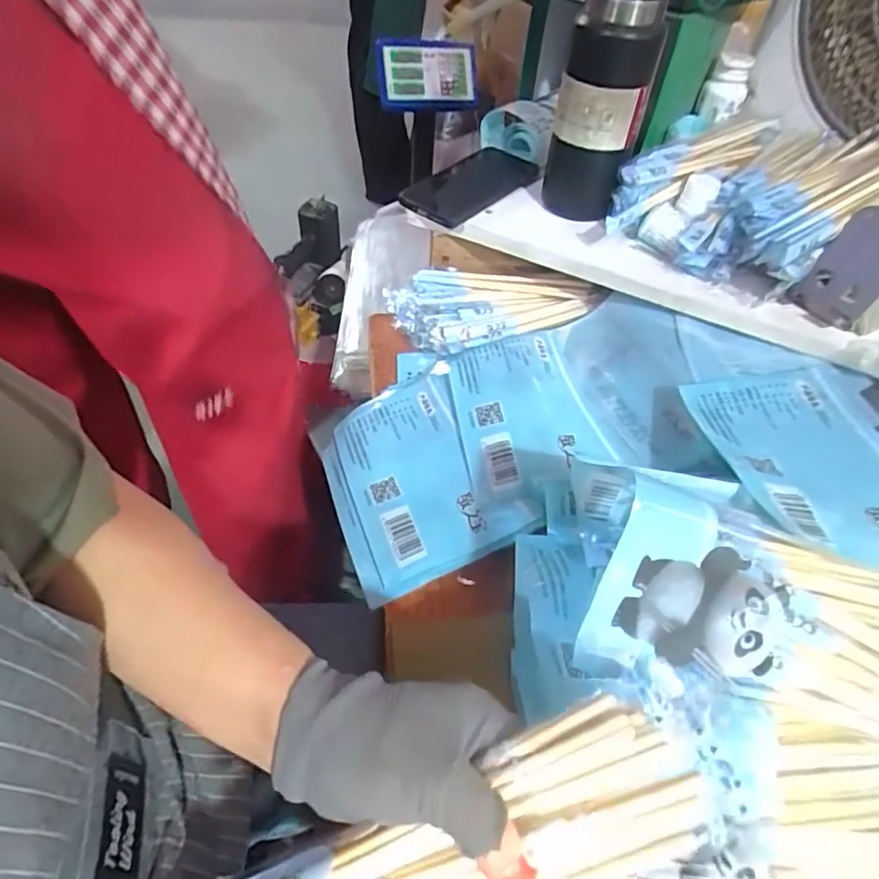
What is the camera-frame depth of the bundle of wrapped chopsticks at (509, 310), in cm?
61.0
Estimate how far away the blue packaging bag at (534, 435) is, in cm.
50.7
